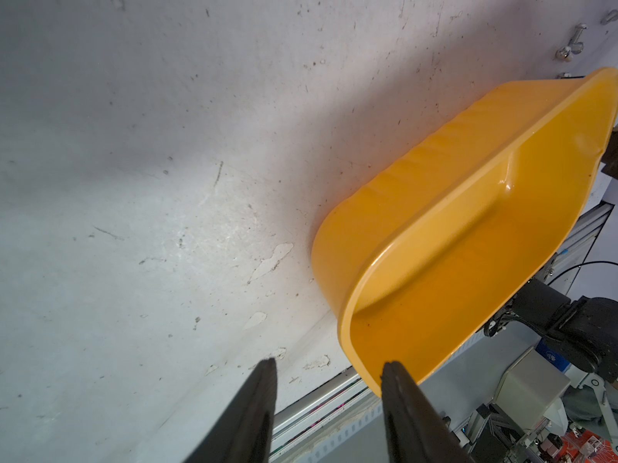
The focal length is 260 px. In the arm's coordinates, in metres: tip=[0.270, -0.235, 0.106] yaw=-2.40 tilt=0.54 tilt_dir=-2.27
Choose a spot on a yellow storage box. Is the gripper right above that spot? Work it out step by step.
Yellow storage box: at (430, 246)
Spot straight below the gripper: (260, 260)
Gap right in the picture ≈ 0.165 m
Gap up in the picture ≈ -0.032 m, after correcting for the viewing angle (in raw pixels, the point is above the landing spot)
Picture right, in the arm's axes = (cos(yaw), sin(yaw)) = (cos(-2.40), sin(-2.40)) = (-0.737, -0.675)
Picture up, in the arm's axes = (-sin(yaw), cos(yaw)) = (0.675, -0.737)
Move = gap right × picture right + gap up × picture up = 0.165 × (-0.737, -0.675) + (-0.032) × (0.675, -0.737) = (-0.143, -0.088) m
New position = tip + move = (0.270, -0.235) + (-0.143, -0.088) = (0.127, -0.323) m
Length of the move = √((-0.143)² + (-0.088)²) = 0.168 m
Lined up (within 0.02 m)? 0.168 ≥ 0.02, so no
